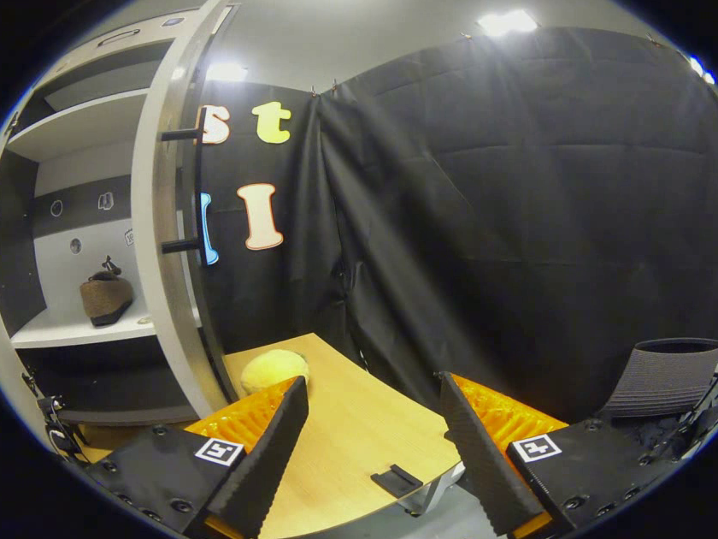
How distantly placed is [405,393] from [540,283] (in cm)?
69.1

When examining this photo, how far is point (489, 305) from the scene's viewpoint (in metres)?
0.751

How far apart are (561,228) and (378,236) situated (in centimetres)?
65.7

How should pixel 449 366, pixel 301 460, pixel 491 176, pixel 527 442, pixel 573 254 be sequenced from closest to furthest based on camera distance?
pixel 527 442 < pixel 301 460 < pixel 573 254 < pixel 491 176 < pixel 449 366

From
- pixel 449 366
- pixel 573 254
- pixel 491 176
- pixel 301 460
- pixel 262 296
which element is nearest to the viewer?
pixel 301 460

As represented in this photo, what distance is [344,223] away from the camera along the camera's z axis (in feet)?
3.880

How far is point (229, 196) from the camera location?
3.120ft

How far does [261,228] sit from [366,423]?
906mm

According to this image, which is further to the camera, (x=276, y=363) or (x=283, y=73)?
(x=283, y=73)

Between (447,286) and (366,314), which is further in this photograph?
(366,314)

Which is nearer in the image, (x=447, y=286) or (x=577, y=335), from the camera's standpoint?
(x=577, y=335)

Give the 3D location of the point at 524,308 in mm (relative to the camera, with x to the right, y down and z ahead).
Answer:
(468, 127, 668)

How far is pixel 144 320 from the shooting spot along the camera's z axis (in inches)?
11.44

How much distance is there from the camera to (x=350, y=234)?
3.842ft

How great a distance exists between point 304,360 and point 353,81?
1.389m

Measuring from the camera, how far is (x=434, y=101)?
2.516 feet

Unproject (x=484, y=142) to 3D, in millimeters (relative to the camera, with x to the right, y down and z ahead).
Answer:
(372, -434, 677)

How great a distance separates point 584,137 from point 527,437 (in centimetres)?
81.5

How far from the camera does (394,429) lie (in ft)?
1.582

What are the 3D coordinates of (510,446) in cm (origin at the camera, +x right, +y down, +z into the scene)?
(4.9, 6.7, 6.2)

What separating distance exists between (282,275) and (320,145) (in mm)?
743

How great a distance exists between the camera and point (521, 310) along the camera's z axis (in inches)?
26.56

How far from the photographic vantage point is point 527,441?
0.198ft
